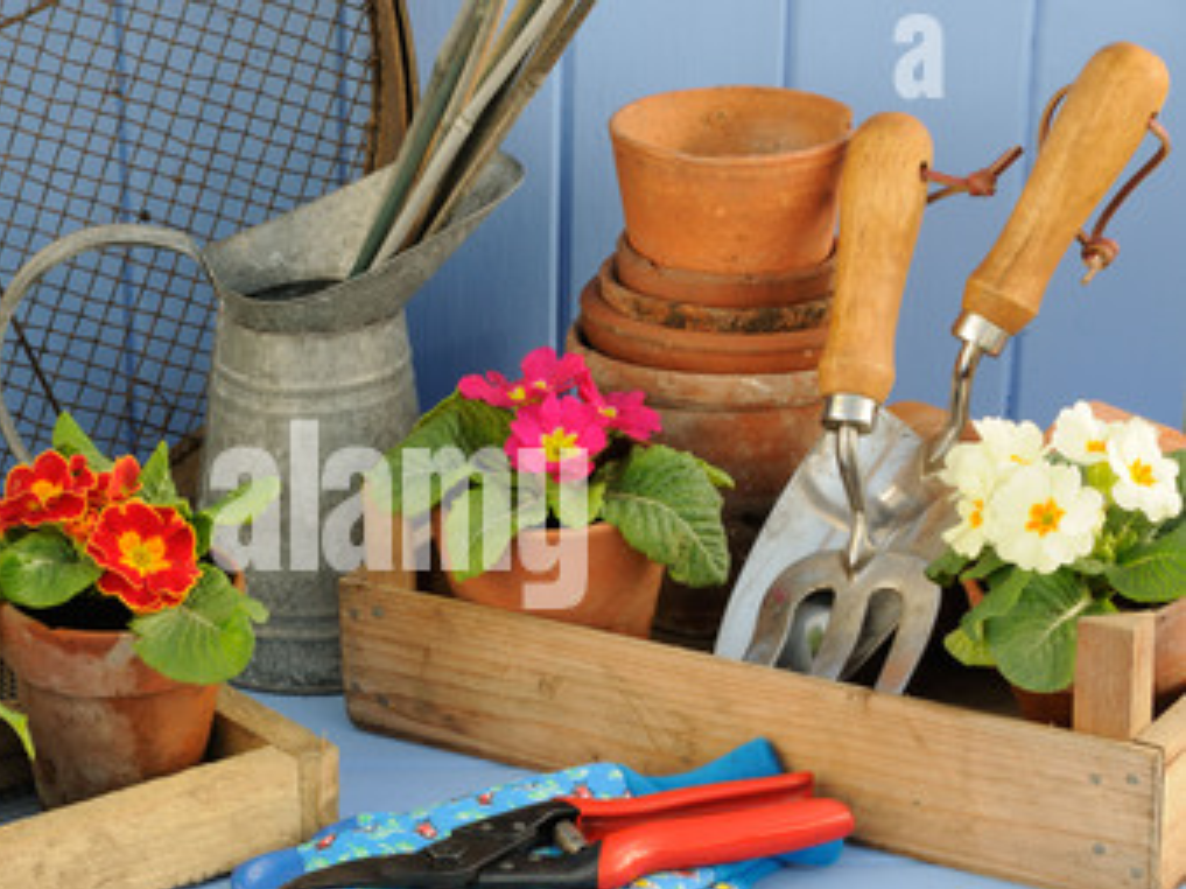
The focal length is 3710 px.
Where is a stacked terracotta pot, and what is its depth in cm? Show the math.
Pixel: (718, 292)
Opposite edges: (711, 635), (725, 89)
Apparent size = sqrt((725 - 711)**2 + (635 - 89)**2) = 546 px
Real size ~ 22.6 cm
Distance = focal length * real size / apparent size = 3710 * 22.6 / 546 = 153.6 cm
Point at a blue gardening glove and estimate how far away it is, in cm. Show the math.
Pixel: (442, 824)
Opposite edges: (232, 887), (764, 747)
Apparent size = sqrt((764 - 232)**2 + (887 - 747)**2) = 550 px
Real size ~ 20.7 cm
Distance = focal length * real size / apparent size = 3710 * 20.7 / 550 = 139.6 cm
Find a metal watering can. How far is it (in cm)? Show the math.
Pixel: (292, 393)
Opposite edges: (271, 687), (313, 204)
Apparent size = sqrt((313 - 271)**2 + (687 - 204)**2) = 485 px
Real size ~ 20.2 cm
Distance = focal length * real size / apparent size = 3710 * 20.2 / 485 = 154.5 cm
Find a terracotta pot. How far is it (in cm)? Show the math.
Pixel: (729, 442)
Opposite edges: (715, 376), (715, 631)
Apparent size = 631 - 376 = 255 px
Real size ~ 10.6 cm
Distance = focal length * real size / apparent size = 3710 * 10.6 / 255 = 154.2 cm
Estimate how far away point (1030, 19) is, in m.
1.608
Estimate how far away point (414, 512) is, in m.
1.479
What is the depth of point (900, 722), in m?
1.395
